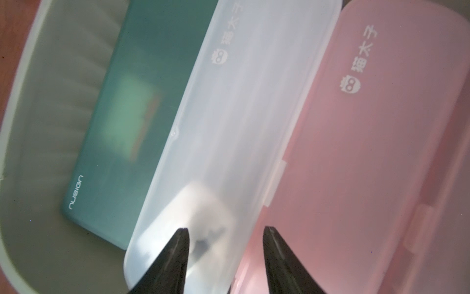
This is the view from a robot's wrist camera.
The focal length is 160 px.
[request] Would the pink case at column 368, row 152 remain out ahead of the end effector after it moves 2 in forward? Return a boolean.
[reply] false
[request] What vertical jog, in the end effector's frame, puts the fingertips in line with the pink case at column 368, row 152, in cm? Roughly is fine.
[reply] In the gripper frame, the vertical correction needed to align with the pink case at column 368, row 152 is 4 cm up.
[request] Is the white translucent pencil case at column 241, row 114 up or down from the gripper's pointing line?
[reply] The gripper should go up.
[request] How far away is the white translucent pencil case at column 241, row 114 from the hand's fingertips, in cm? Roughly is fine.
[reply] Something like 7 cm.
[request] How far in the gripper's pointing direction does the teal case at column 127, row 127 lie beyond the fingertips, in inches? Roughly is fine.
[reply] It's 2 in.
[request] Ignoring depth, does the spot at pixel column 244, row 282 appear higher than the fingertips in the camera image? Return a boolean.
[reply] False.
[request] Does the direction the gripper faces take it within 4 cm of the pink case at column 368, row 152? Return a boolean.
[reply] false
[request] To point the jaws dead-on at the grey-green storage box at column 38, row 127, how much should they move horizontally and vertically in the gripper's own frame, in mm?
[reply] Move the gripper 145 mm to the left and 44 mm up.
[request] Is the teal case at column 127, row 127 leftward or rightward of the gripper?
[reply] Left!
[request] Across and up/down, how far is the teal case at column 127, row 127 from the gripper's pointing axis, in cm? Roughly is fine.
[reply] The in-plane displacement from the gripper axis to the teal case at column 127, row 127 amounts to 8 cm to the left and 4 cm up.
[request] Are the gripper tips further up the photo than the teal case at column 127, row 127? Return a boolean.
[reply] False.
